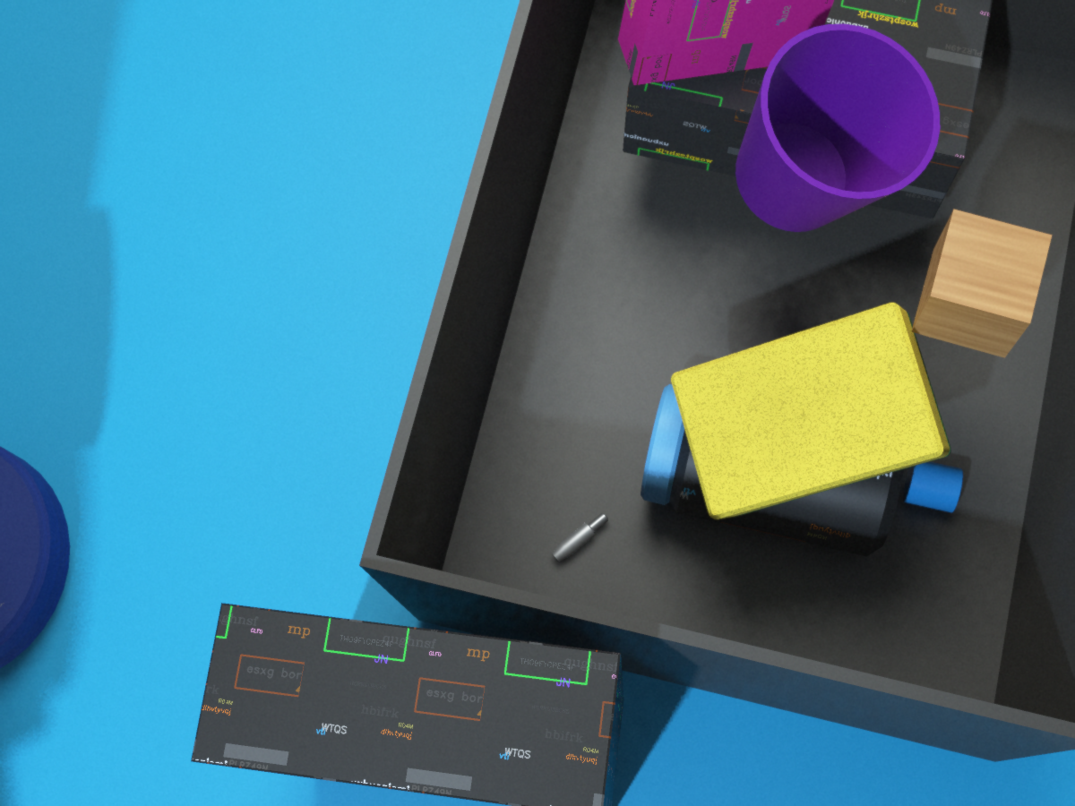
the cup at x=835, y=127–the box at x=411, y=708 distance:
348 mm
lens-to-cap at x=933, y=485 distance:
723 mm
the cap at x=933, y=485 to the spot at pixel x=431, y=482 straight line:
258 mm
